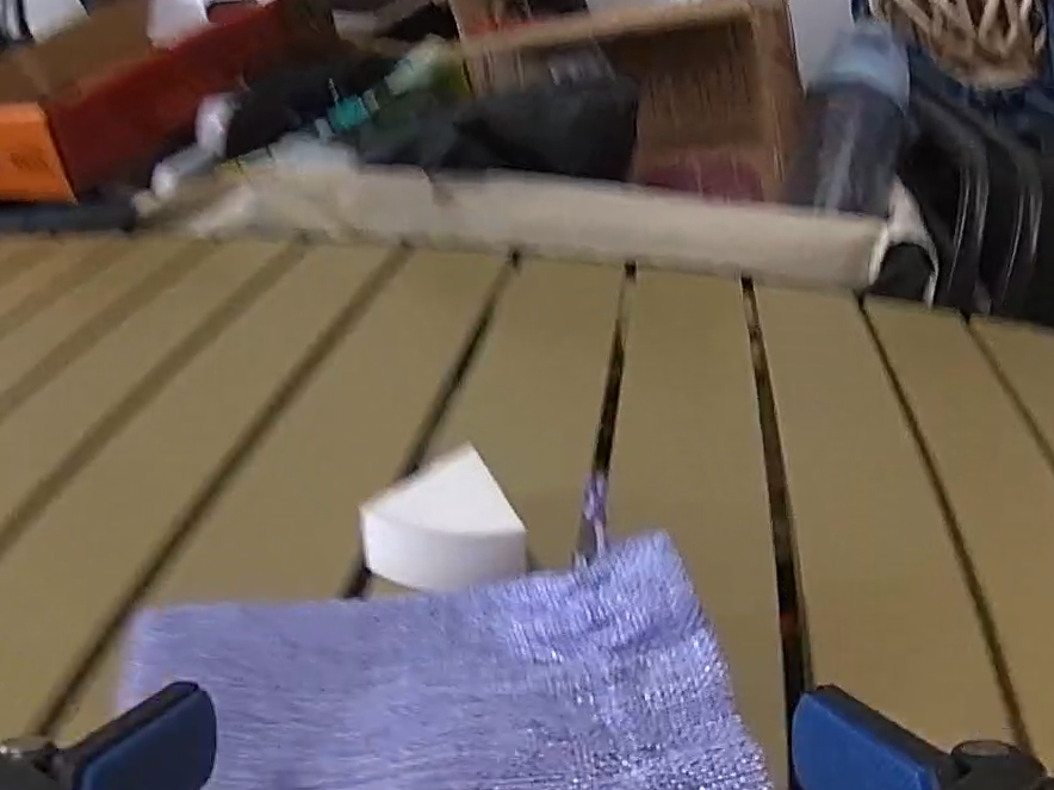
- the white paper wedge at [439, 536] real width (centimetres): 4.1
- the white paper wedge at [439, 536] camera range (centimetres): 22.6
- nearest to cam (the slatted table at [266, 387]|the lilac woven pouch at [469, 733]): lilac woven pouch
